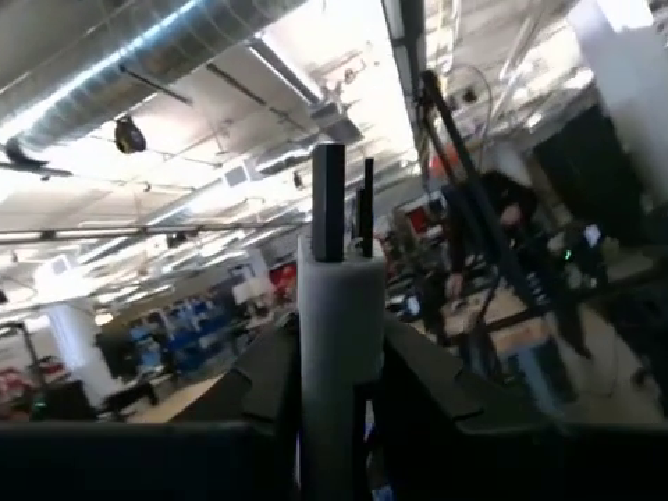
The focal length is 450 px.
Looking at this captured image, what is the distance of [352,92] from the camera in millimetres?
4508

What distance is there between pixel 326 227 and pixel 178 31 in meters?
2.677

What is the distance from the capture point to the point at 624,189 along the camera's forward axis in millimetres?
4579

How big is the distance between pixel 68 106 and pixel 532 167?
4.615m

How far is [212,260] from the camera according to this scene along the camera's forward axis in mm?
5464

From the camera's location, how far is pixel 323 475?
0.252 feet

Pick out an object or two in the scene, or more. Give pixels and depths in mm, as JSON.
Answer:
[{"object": "black-silver bar", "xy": [329, 203], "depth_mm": 73}]

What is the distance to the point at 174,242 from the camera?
17.958 ft

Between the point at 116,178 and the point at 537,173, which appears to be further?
the point at 537,173

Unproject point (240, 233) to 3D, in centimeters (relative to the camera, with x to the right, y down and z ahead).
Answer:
(-120.8, -22.3, 569.8)

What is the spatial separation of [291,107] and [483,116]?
2361mm

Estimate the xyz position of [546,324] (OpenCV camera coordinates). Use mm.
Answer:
(752, 265, 1657)

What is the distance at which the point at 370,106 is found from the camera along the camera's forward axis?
15.910 ft

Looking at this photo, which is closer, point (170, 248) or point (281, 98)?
point (281, 98)

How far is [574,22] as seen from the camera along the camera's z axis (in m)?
4.838

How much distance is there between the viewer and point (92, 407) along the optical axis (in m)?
3.290

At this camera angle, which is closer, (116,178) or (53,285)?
(116,178)

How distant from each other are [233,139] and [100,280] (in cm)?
225.4
